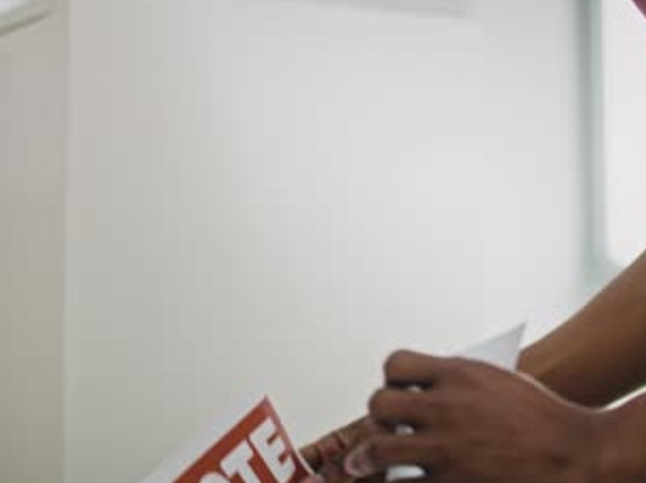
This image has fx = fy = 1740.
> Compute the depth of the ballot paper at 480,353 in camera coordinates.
About 0.946 m
